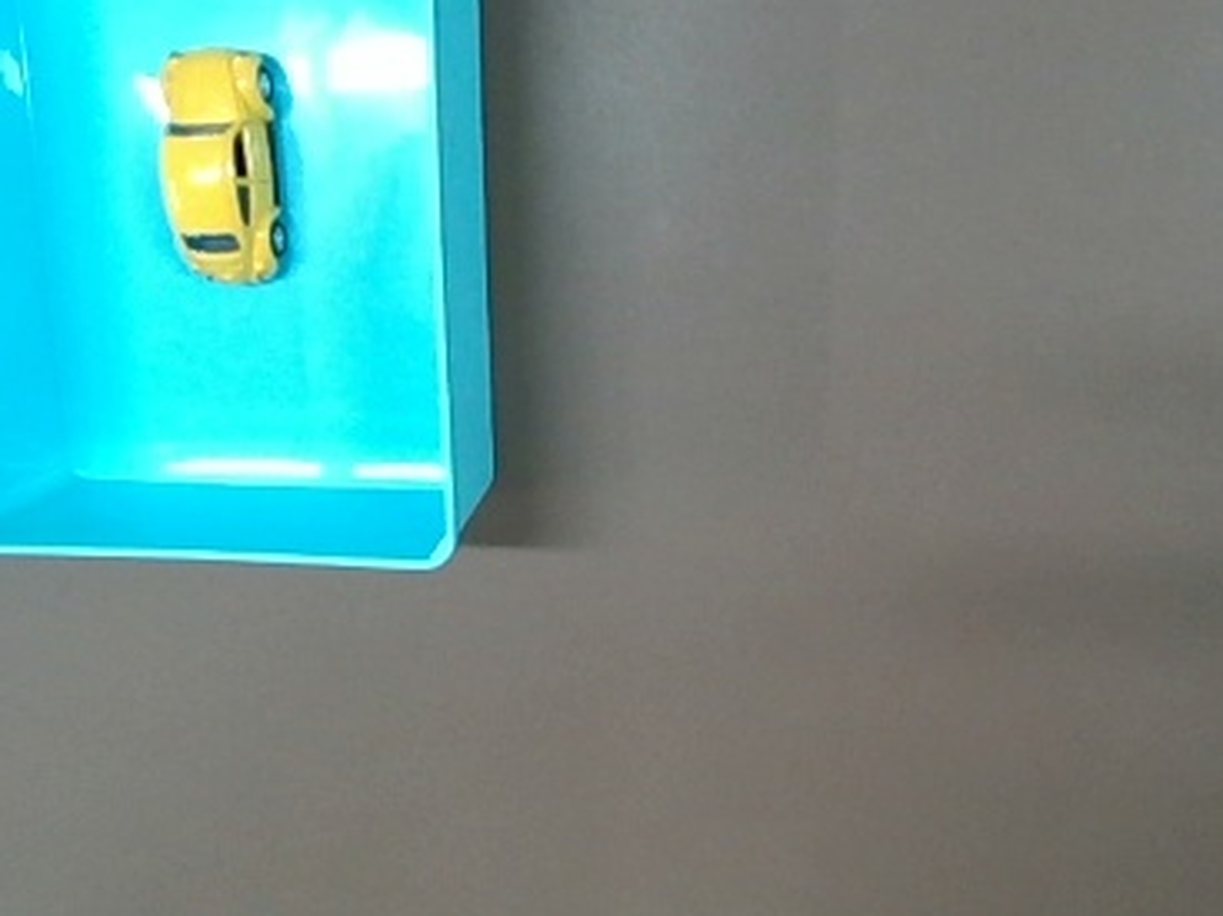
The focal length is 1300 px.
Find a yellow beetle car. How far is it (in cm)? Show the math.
Pixel: (228, 224)
Edge pixels: (211, 48), (229, 280)
Apparent size = √((229 - 211)² + (280 - 48)²) = 233 px
Physical size ≈ 10.3 cm
Depth = focal length × physical size / apparent size = 1300 × 10.3 / 233 = 57.5 cm
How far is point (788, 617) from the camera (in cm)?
64.7
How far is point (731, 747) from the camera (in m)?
0.667
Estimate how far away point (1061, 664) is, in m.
0.641
